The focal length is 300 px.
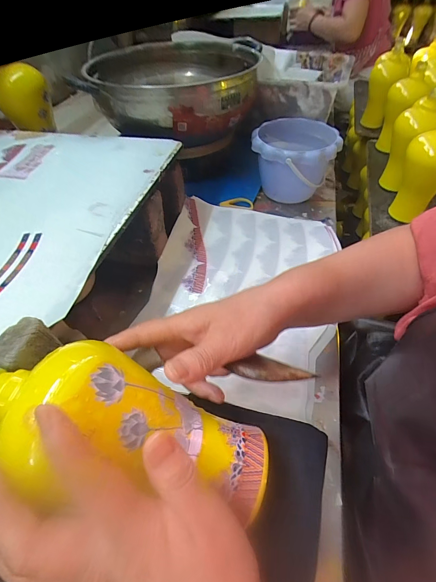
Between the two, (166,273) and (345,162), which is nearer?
(166,273)

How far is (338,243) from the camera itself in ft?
1.688

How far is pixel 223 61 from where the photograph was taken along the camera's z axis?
64.7cm

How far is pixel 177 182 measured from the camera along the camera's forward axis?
18.42 inches

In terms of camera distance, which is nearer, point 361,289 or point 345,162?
point 361,289

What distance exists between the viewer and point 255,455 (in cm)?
20.8

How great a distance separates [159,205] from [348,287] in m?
0.275

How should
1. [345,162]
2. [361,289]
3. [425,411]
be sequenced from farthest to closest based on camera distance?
[345,162] > [361,289] > [425,411]

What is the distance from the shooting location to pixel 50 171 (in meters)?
0.437

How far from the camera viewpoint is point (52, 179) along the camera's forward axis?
1.394 ft

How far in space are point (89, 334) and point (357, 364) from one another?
0.350 m

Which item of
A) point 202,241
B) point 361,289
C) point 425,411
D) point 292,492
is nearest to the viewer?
point 425,411

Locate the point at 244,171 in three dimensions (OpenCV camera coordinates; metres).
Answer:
(0.062, -0.280, 0.709)

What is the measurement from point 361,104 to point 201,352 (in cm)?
141.9

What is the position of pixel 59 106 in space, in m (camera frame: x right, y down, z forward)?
(-0.537, -0.624, 1.025)

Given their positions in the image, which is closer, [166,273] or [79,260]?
[79,260]

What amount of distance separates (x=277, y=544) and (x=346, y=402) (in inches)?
7.05

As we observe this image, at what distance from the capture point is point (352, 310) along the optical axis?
0.308 metres

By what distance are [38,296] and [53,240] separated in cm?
8.3

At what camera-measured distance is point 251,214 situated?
0.557 meters

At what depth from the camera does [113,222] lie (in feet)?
1.145

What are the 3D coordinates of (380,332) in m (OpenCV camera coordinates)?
(0.215, 0.055, 0.402)

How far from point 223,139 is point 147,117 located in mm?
156
